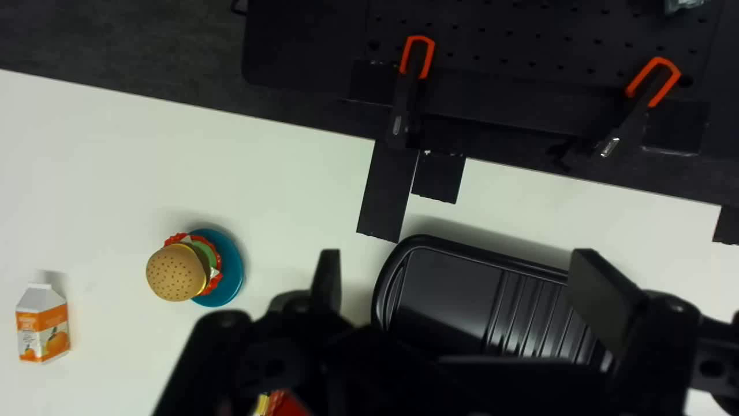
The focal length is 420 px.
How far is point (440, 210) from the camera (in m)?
0.465
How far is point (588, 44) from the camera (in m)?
0.396
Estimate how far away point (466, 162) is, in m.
0.452
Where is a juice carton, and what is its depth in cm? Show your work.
Pixel: (42, 305)
Edge pixels: (40, 283), (45, 361)
Size in the image = sqrt((45 - 40)^2 + (361 - 283)^2) = 78 px
True size ≈ 10.3 cm
Depth = focal length * true size / size in the image = 420 * 10.3 / 78 = 55.5 cm
